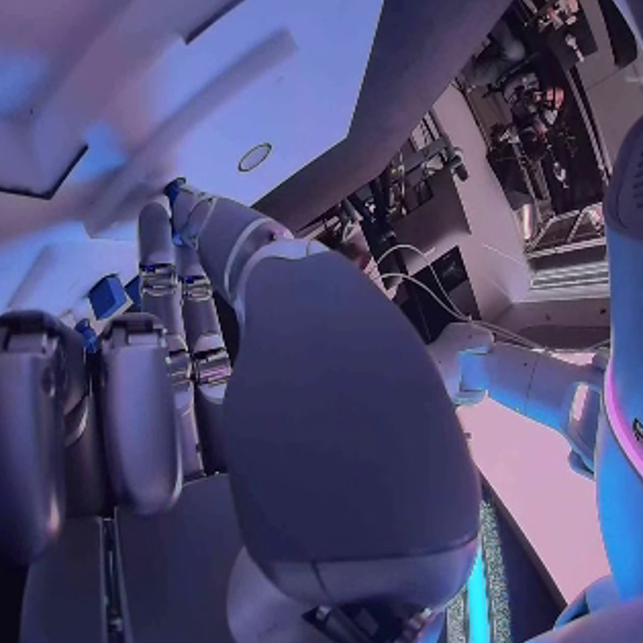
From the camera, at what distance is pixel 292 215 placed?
0.418 meters

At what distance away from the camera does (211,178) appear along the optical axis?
0.430 feet

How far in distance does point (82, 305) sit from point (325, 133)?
21.7 cm

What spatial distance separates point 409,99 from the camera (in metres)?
0.253

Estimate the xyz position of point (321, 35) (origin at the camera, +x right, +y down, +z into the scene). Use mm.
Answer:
(6, -97, 94)

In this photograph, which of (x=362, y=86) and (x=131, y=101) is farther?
(x=362, y=86)

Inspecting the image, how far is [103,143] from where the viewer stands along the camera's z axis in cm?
6.4

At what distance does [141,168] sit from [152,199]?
0.080 feet

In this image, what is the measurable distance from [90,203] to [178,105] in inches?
2.04

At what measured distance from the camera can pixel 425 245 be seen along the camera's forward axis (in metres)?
1.407

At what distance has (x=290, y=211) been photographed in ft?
1.248

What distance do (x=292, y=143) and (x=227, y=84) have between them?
0.317 feet

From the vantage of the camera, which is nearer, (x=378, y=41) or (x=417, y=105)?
(x=378, y=41)

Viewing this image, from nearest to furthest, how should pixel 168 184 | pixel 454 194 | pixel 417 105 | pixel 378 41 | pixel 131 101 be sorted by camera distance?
1. pixel 131 101
2. pixel 168 184
3. pixel 378 41
4. pixel 417 105
5. pixel 454 194

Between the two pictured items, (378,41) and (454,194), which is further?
(454,194)

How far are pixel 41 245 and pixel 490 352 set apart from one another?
586mm

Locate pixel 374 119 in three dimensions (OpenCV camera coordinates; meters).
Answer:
(0.060, -0.160, 0.249)

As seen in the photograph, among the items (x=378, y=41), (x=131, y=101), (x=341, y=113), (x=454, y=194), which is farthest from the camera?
(x=454, y=194)

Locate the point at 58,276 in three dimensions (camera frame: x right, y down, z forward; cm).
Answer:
(-13.9, -1.9, 10.0)

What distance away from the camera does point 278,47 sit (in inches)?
3.31

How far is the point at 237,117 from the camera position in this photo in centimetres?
10.1

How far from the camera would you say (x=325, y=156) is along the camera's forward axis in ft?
0.854

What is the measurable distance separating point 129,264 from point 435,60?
0.928 feet
